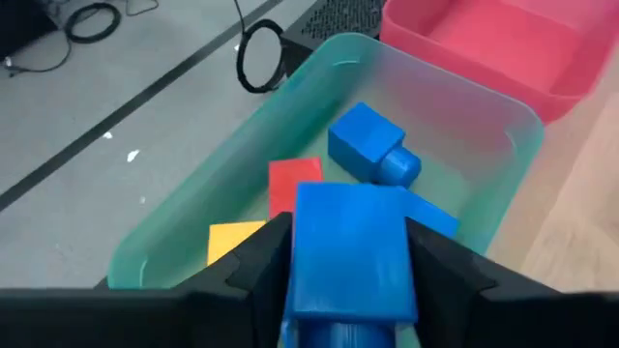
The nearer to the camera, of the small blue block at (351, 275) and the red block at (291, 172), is the small blue block.
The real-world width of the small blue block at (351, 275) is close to 3 cm.
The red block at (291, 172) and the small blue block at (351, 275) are 11 cm apart.
